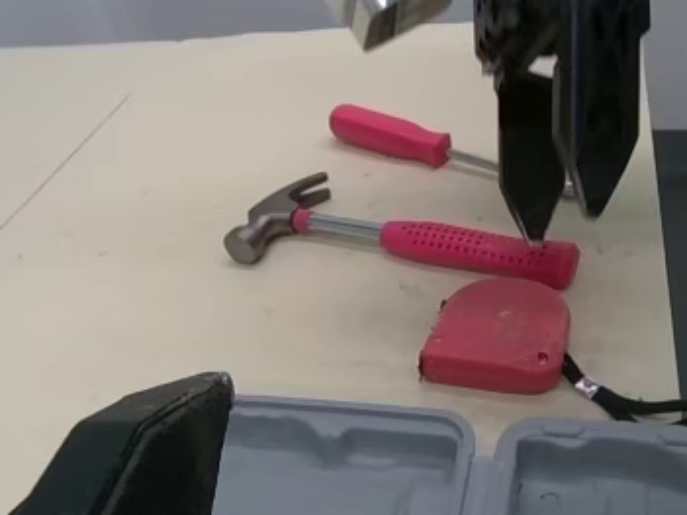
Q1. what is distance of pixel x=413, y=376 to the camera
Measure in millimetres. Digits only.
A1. 330

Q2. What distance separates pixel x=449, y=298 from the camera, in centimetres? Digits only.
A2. 36.9

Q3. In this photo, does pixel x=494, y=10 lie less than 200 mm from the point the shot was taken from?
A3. Nope

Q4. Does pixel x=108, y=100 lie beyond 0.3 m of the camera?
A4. Yep

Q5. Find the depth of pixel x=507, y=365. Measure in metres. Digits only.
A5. 0.303

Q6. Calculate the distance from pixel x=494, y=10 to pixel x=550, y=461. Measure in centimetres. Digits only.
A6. 15.9

